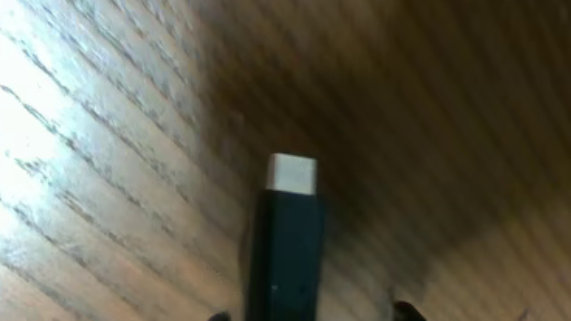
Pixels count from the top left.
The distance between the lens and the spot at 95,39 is 7.8cm.
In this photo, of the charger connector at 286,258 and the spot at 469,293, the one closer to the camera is the charger connector at 286,258.
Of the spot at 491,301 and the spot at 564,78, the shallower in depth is the spot at 564,78.
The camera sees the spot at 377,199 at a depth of 10.0cm.
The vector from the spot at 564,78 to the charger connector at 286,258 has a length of 6.1cm.
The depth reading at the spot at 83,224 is 9.4cm.
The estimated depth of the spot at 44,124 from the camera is 8.4cm.
